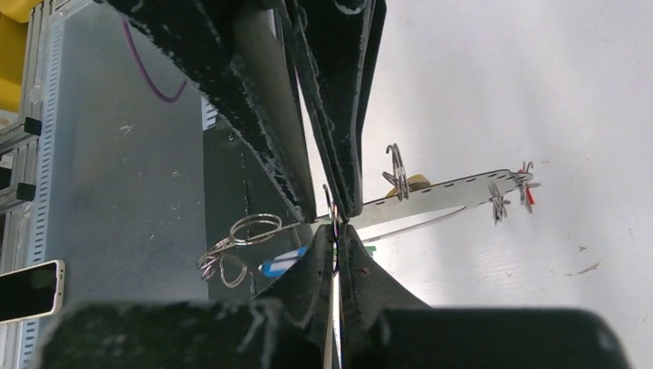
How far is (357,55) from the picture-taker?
0.09m

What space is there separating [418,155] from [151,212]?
37.3 cm

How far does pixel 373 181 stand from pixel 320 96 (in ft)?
1.01

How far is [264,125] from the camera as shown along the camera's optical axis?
10.8 cm

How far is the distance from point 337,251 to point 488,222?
10.69 inches

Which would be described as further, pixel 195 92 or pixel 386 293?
pixel 195 92

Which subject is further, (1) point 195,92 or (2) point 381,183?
(1) point 195,92

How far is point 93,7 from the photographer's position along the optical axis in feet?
2.42

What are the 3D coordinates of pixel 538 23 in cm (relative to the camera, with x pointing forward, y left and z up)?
(36.4, -20.3, 15.4)

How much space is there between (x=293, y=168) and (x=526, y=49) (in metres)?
0.34

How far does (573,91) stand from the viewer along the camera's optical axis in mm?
337

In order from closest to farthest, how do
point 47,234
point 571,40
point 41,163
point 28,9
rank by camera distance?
point 571,40 → point 47,234 → point 41,163 → point 28,9

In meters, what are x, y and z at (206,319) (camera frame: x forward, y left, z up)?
(0.033, 0.010, -0.011)

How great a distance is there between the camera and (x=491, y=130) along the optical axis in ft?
1.19

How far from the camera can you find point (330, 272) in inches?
3.87

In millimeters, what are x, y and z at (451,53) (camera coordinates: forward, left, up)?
(397, -129, 135)

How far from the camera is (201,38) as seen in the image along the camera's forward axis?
3.40 inches

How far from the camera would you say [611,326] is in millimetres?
288

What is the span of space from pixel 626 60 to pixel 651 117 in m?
0.06

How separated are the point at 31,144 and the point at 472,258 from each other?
779mm

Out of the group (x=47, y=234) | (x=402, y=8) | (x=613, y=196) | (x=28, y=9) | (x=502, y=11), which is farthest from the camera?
(x=28, y=9)

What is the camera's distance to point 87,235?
0.60 m

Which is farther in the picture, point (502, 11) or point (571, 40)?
point (502, 11)
